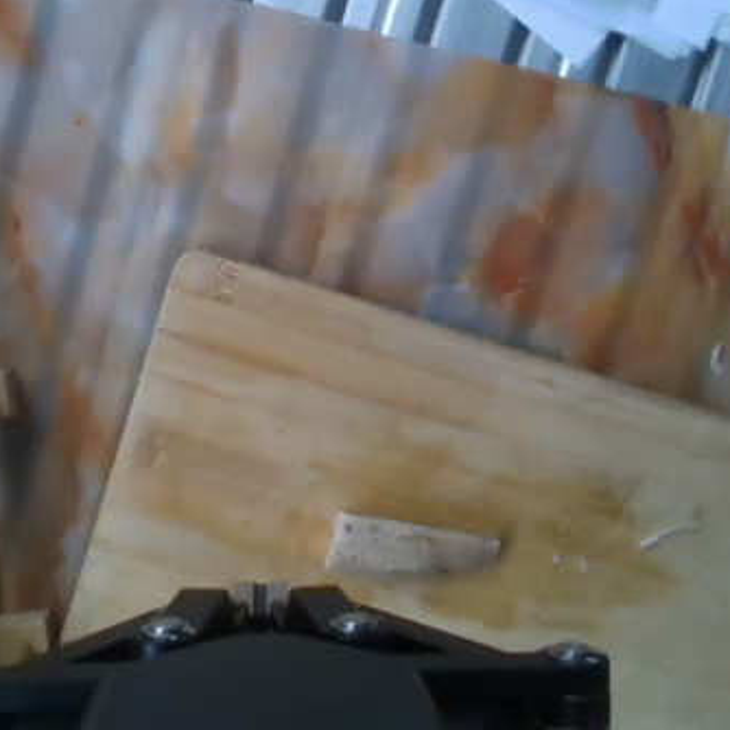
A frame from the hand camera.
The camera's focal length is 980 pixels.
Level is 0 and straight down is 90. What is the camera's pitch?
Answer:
roughly 80°
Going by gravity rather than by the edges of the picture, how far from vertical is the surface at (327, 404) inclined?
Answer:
roughly 90°
